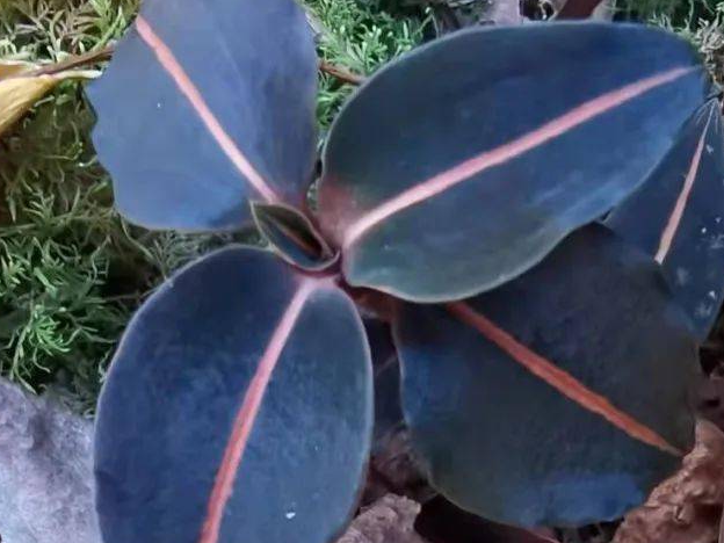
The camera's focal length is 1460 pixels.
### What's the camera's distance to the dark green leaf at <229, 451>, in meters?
0.192 meters

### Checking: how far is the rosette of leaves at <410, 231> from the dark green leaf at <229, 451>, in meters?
0.039 meters

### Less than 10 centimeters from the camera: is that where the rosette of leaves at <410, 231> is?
no

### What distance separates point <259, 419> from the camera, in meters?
0.194 meters

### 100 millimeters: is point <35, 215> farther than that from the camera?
yes

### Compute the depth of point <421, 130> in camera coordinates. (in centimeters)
20.0 centimeters

